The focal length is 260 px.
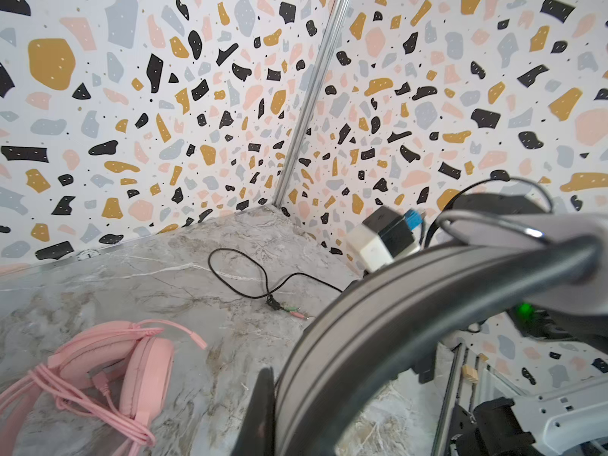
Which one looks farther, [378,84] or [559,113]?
[378,84]

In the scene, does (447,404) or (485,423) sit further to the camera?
(447,404)

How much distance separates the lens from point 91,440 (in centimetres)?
30.4

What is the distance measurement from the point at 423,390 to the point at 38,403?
68.4 centimetres

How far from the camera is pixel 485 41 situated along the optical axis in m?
0.612

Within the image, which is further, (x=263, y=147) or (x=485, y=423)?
(x=263, y=147)

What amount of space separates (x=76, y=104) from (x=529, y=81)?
86.9 centimetres

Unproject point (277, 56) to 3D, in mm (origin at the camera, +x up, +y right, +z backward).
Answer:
(405, -70, -662)

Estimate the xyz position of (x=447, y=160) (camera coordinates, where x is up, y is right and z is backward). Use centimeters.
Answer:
(15.9, 36.6, -69.2)

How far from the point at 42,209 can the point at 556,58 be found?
1.020 meters

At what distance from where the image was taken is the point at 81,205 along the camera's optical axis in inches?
18.84

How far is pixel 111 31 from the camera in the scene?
391 mm

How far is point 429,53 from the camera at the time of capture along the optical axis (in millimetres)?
668

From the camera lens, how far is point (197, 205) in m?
0.715

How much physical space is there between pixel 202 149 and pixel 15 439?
559 mm

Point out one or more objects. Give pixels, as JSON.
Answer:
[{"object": "headband", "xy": [361, 335]}]

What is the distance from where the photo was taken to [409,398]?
0.541 m

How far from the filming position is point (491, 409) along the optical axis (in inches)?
17.12
